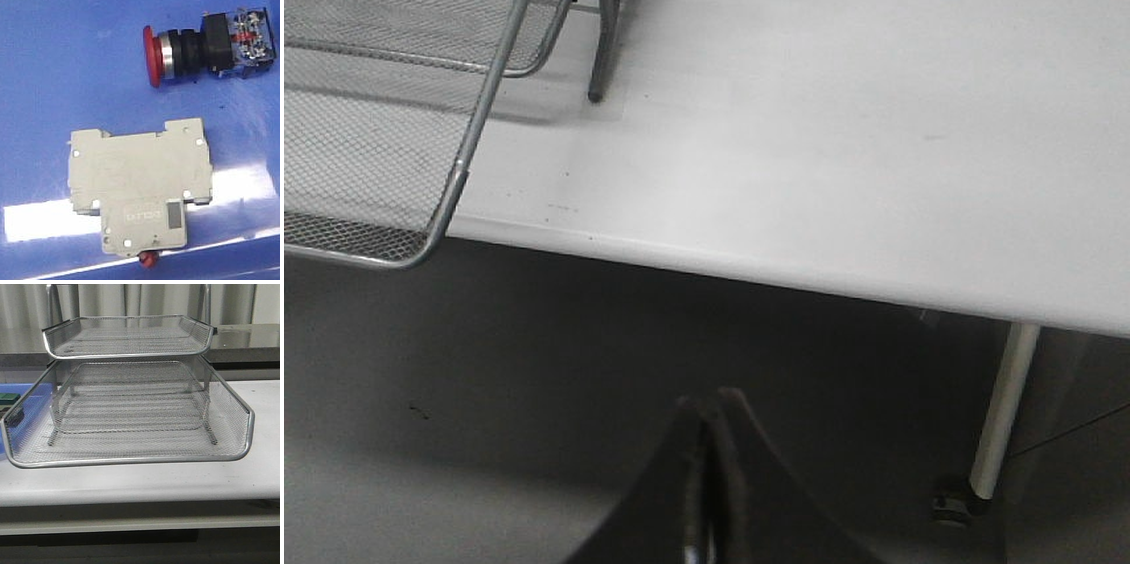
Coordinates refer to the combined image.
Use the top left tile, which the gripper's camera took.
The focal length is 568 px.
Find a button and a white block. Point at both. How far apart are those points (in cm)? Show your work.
Button: pixel (213, 45), depth ≈ 32.8 cm
White block: pixel (140, 187), depth ≈ 30.0 cm
Offset across the image ≈ 8.6 cm
Depth offset = 32.8 − 30.0 = 2.8 cm
Straight-line distance = √(offset across the image² + depth offset²) = √(8.6² + 2.8²) = 9.0 cm
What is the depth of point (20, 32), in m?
0.371
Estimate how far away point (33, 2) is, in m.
0.376
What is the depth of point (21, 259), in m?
0.326
